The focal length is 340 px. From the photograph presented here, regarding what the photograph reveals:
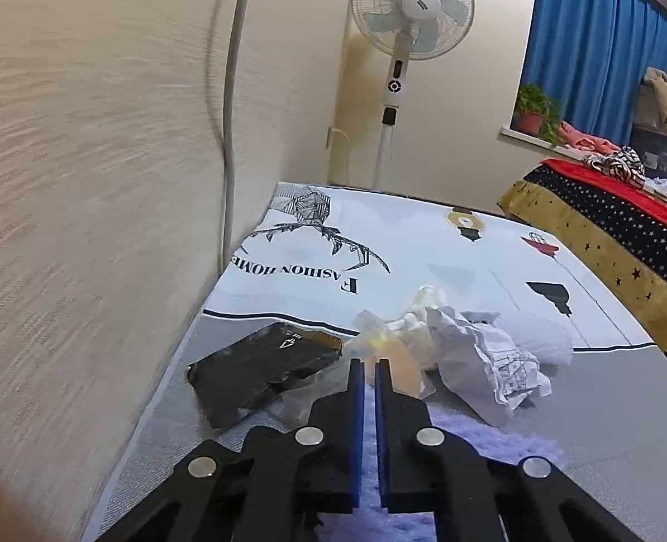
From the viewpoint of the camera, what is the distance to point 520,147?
4.530 ft

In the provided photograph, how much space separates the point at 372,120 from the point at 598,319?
1302 mm

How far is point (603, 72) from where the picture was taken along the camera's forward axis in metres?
1.529

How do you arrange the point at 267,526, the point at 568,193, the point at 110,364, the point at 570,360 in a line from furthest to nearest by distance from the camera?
the point at 568,193 > the point at 570,360 > the point at 110,364 > the point at 267,526

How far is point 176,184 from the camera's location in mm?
201

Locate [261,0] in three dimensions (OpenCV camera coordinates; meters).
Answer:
(-0.074, -0.245, 0.237)

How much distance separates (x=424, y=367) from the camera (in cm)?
20.5

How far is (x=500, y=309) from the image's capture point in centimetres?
30.0

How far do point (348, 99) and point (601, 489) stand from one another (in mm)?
1496

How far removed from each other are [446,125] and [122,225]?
1493mm

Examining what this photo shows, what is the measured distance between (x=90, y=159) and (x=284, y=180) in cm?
45.9

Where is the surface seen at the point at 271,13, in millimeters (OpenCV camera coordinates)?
(-71, -260, 275)

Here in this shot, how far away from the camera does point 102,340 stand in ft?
0.457

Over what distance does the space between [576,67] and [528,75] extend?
1.377 feet

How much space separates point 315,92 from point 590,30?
7.506 ft

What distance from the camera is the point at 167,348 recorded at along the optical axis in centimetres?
21.3

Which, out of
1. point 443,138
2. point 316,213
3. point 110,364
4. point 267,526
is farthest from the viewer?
point 443,138

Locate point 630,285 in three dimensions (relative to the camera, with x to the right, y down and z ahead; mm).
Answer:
(599, 23, 507)

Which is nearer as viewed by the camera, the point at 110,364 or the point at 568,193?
the point at 110,364

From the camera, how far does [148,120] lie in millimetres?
151

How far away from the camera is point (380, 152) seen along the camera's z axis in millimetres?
1263

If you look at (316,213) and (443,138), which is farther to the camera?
(443,138)
